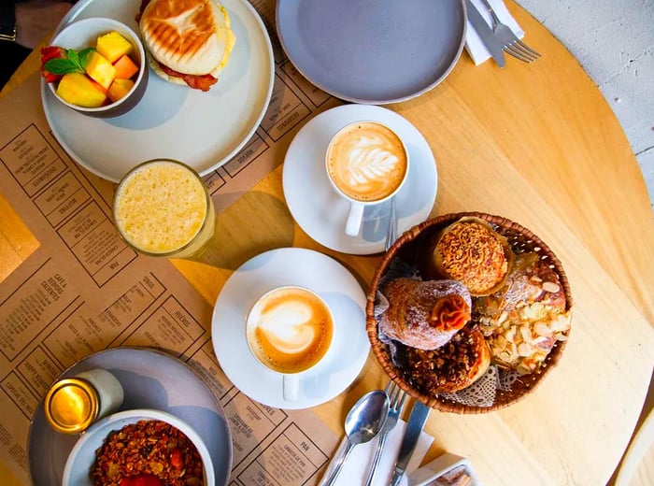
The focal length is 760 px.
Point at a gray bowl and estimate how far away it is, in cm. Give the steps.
Position in the image: (120, 421)
Edge pixels: (71, 451), (196, 433)
Span in pixels = sqrt((196 - 71)^2 + (451 - 433)^2) = 126 px
Actual span: about 11.2 cm
Distance from the camera = focal length * actual span / span in pixels = 760 * 11.2 / 126 = 67.6 cm
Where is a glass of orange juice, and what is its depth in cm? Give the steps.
Position in the image: (163, 209)
Edge pixels: (122, 178), (206, 242)
Span in pixels = sqrt((206 - 122)^2 + (242 - 178)^2) = 106 px
Actual span: about 9.8 cm
Distance from the camera = focal length * actual span / span in pixels = 760 * 9.8 / 106 = 70.3 cm
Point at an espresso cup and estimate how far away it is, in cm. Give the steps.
Position in the image: (365, 167)
Edge pixels: (353, 235), (374, 121)
Span in pixels = sqrt((374 - 353)^2 + (235 - 121)^2) = 116 px
Actual span: about 11.0 cm
Distance from the camera = focal length * actual span / span in pixels = 760 * 11.0 / 116 = 72.1 cm
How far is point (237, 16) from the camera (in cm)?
75.8
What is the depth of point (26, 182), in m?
0.756
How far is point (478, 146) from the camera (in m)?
0.772
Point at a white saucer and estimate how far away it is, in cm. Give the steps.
Position in the image: (312, 279)
Edge pixels: (215, 306), (368, 345)
Span in pixels = sqrt((368 - 215)^2 + (345 - 306)^2) = 158 px
Actual span: about 15.3 cm
Distance from the camera = focal length * actual span / span in pixels = 760 * 15.3 / 158 = 73.6 cm
